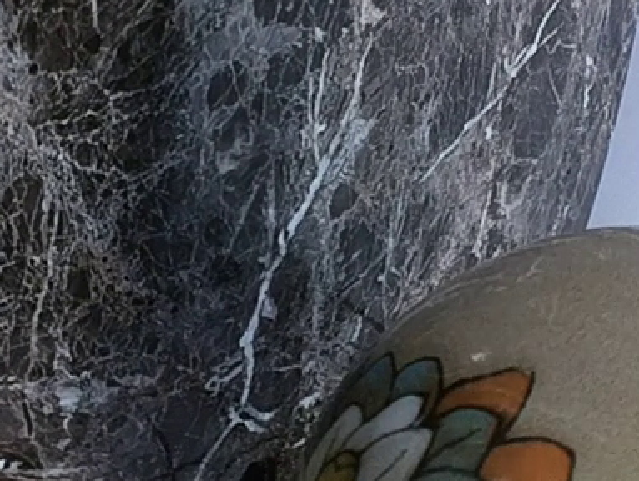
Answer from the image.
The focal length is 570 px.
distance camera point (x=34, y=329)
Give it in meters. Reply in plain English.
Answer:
In this image, the depth of point (x=34, y=329) is roughly 0.182 meters.
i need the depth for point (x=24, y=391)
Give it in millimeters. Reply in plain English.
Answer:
Looking through the camera, point (x=24, y=391) is about 187 millimeters away.
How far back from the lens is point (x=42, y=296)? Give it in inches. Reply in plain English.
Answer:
The distance from the camera to point (x=42, y=296) is 7.1 inches.
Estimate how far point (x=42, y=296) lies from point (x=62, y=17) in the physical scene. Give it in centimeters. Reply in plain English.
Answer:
The estimated distance from point (x=42, y=296) to point (x=62, y=17) is 9.3 centimeters.
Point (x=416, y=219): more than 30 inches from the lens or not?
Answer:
no
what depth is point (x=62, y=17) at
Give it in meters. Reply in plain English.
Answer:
Point (x=62, y=17) lies at roughly 0.150 meters from the camera.
